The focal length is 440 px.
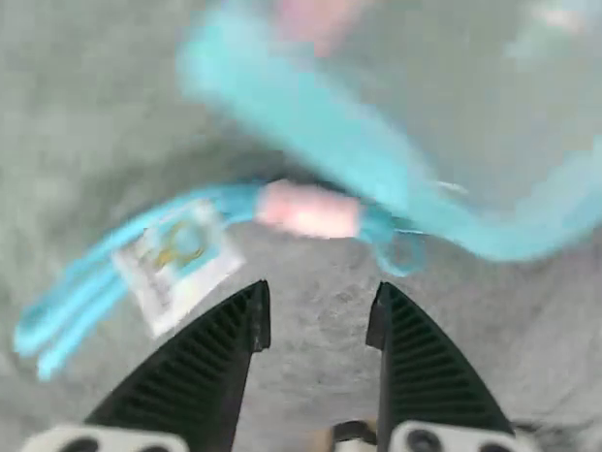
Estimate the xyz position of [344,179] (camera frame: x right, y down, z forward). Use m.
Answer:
(0.014, -0.015, 0.142)

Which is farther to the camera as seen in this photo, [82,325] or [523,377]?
[523,377]

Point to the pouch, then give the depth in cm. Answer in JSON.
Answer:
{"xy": [454, 102], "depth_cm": 12.9}

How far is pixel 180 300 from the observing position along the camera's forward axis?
169 millimetres

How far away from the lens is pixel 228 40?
12.0 cm

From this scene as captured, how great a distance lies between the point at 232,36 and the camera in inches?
4.69

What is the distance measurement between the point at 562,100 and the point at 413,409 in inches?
4.02

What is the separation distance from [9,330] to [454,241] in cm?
17.6

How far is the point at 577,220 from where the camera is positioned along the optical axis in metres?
0.152

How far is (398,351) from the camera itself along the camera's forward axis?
99 mm

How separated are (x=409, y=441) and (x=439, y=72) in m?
0.097

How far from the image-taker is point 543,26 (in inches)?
4.62

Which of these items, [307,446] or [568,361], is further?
[307,446]

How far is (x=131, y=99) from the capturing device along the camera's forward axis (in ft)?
0.420

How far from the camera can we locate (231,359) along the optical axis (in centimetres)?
10.0

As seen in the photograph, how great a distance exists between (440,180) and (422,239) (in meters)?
0.023

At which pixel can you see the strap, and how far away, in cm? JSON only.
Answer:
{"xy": [95, 286], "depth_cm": 16.4}

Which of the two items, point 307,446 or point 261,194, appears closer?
point 261,194

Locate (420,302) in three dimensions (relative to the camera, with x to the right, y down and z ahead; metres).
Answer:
(0.047, 0.030, 0.171)

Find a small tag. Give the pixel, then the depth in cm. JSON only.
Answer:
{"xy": [177, 262], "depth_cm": 15.9}
